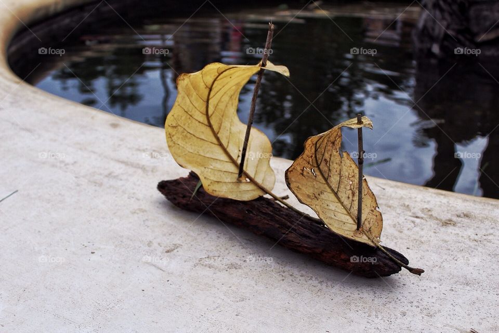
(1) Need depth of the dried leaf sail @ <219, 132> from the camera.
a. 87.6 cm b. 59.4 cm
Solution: b
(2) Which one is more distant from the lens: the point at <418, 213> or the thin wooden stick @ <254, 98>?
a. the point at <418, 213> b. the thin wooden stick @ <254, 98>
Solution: a
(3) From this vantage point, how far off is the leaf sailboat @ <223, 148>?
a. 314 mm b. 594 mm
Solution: b
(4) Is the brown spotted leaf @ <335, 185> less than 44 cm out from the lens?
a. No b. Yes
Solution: a
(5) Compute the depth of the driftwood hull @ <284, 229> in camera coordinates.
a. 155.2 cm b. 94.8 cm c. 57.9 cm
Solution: c
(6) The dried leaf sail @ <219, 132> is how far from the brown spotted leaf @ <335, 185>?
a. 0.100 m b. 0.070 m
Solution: a
